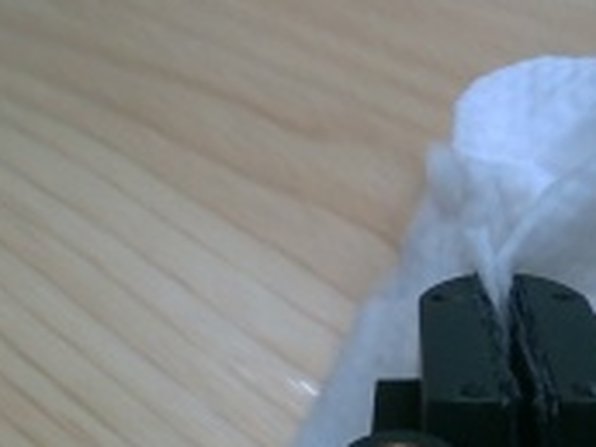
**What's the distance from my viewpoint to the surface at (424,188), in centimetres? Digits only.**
14.0

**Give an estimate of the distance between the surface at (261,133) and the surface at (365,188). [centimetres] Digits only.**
2.7

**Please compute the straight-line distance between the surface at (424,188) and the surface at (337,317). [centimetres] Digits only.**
2.9

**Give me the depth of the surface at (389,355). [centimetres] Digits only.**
10.8

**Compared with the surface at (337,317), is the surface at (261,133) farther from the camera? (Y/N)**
Y

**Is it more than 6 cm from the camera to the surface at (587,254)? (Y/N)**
Y

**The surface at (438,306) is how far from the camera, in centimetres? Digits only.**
9.2

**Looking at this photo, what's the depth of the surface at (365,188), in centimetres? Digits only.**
15.0

